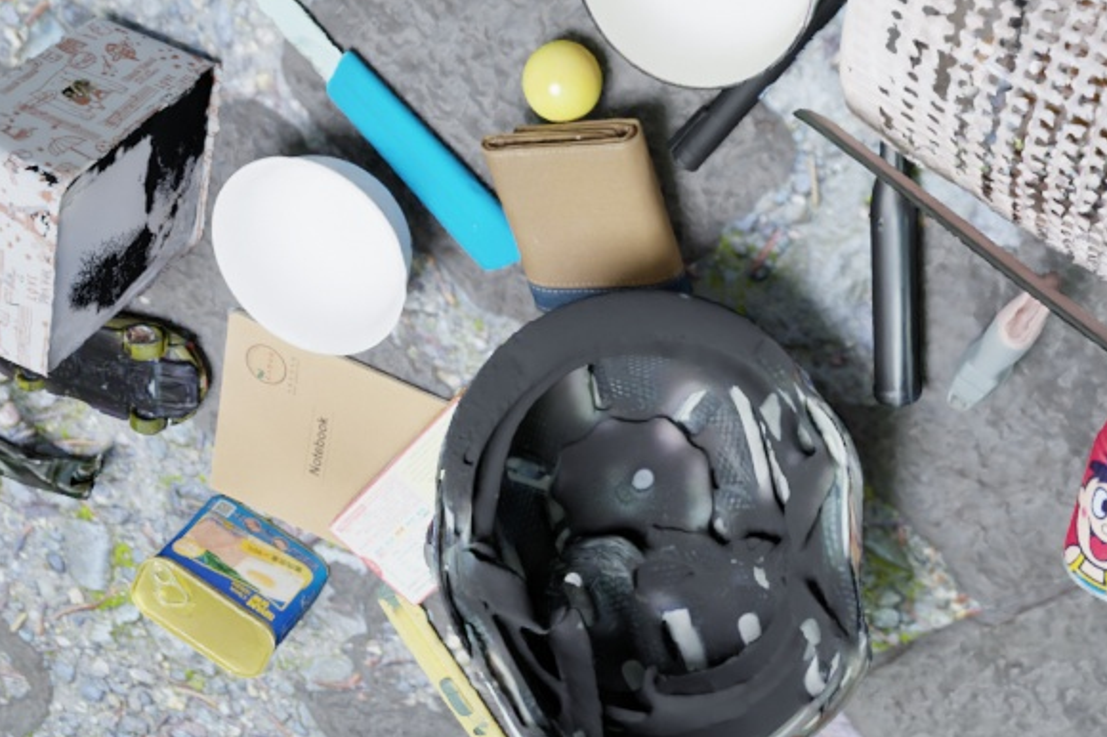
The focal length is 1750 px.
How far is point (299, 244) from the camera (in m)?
0.947
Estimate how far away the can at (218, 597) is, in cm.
115.3
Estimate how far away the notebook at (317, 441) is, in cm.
110.7
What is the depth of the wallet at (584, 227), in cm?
91.9
